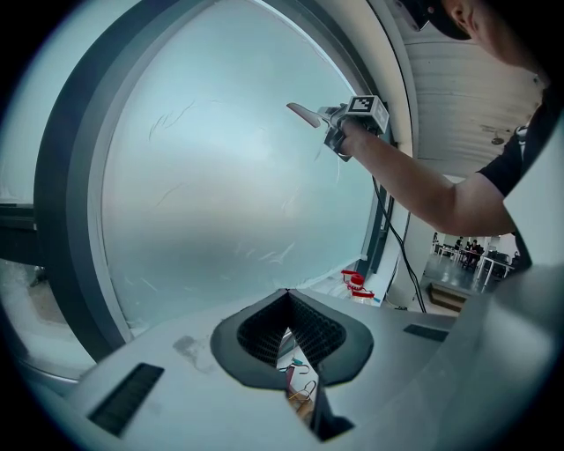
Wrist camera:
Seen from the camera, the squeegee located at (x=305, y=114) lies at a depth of 15.1 in.
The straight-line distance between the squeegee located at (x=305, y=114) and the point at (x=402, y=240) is 86.4 in.
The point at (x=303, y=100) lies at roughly 15.5 in from the camera.
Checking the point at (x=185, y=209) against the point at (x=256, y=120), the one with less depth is the point at (x=185, y=209).
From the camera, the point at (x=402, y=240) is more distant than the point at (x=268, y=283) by 45.6 in.
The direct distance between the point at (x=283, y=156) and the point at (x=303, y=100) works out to 10.3 in.
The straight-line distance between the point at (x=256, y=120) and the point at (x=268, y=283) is 21.0 in.
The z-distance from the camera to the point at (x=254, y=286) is 16.8 in.
